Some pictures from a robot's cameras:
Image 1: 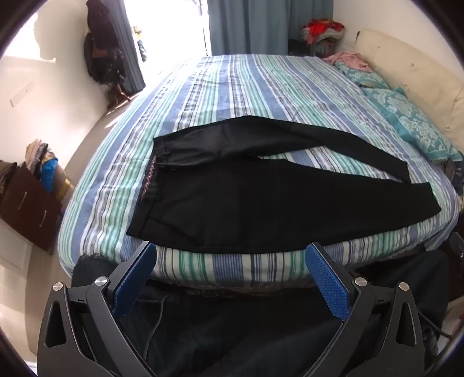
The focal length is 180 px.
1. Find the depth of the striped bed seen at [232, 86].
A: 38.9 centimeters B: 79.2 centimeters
B
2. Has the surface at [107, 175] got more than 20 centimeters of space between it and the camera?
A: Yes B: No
A
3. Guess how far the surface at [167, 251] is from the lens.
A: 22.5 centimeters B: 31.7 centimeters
B
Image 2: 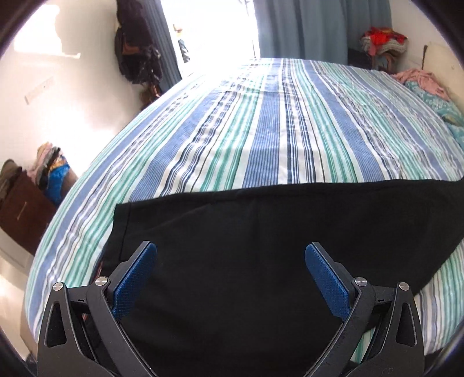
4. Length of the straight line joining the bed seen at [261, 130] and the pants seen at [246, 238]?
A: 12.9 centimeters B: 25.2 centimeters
B
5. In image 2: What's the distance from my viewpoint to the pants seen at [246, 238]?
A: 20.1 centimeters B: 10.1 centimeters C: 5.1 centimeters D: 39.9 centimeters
A
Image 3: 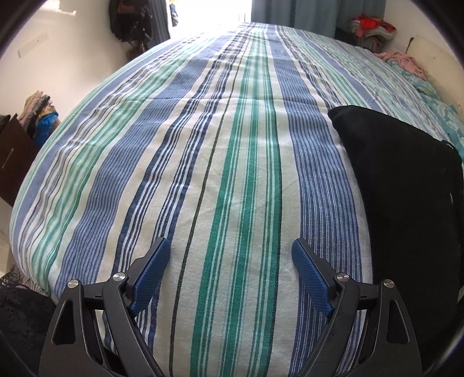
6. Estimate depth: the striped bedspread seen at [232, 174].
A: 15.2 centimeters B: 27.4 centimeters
A
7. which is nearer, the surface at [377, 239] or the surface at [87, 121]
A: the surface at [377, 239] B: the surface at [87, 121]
A
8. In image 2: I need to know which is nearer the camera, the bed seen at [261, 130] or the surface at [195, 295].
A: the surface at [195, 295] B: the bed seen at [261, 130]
A
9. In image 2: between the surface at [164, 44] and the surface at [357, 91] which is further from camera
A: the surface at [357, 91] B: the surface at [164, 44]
B
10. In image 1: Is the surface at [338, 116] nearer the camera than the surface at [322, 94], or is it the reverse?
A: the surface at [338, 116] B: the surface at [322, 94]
A
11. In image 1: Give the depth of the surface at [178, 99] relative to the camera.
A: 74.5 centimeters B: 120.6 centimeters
A
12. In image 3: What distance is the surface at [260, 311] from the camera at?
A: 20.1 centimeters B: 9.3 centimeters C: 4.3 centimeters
B
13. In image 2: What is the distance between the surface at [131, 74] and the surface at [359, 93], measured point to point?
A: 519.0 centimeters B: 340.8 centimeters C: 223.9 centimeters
C
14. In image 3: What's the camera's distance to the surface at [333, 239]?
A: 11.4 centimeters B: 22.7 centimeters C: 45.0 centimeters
A
